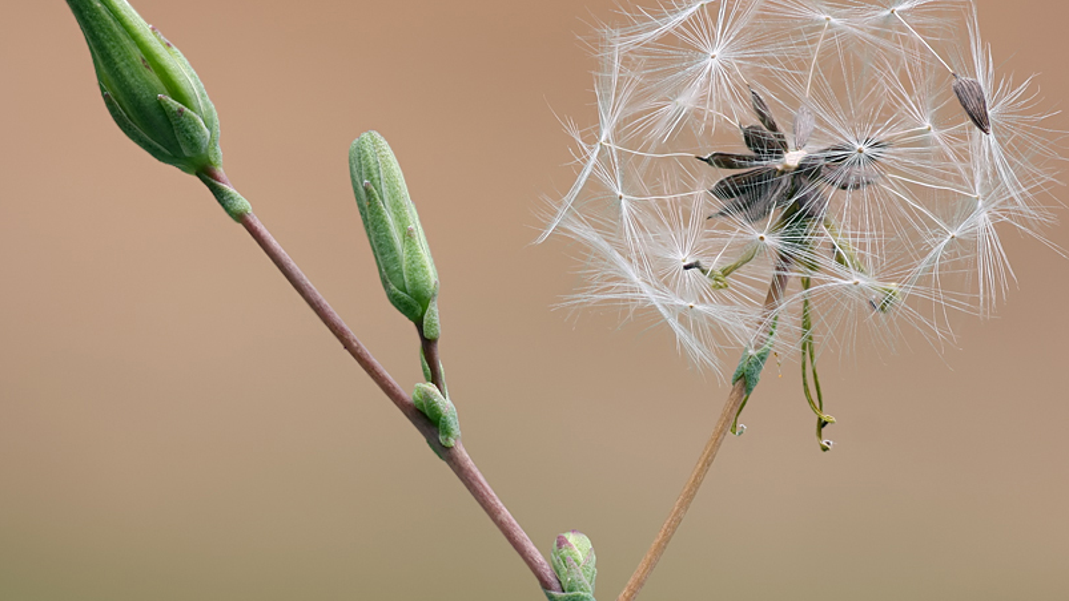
the thin stem @ (x=400, y=400) z distance from camera: 59 mm.
the thin stem @ (x=400, y=400) overall length: 20 mm.
